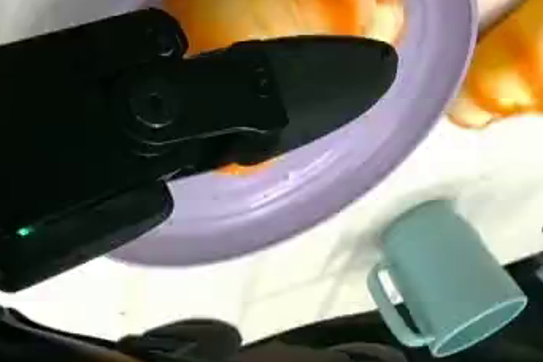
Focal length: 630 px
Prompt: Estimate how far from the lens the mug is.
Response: 423 millimeters

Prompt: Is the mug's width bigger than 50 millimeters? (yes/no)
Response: yes

